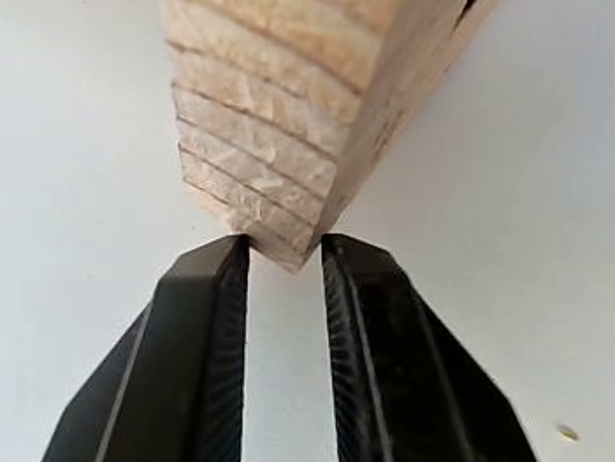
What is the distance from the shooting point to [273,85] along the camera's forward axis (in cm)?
6.4

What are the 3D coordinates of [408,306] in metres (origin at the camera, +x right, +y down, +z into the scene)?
(0.013, 0.010, 0.069)

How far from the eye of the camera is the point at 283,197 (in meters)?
0.080

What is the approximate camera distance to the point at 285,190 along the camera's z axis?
0.078 m

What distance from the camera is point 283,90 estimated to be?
0.064 metres

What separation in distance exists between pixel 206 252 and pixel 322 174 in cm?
2.2

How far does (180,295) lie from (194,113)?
0.083ft

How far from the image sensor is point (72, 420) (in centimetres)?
6.1

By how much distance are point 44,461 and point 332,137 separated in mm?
50

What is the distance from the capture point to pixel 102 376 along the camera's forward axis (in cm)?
6.3

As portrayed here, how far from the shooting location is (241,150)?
7.4cm

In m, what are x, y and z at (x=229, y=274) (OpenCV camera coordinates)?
(-0.011, 0.006, 0.075)

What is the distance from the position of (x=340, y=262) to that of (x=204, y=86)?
0.031m

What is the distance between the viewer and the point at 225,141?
0.074 meters

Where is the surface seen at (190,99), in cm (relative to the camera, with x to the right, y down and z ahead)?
(-1.6, -1.8, 7.0)

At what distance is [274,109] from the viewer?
66 mm
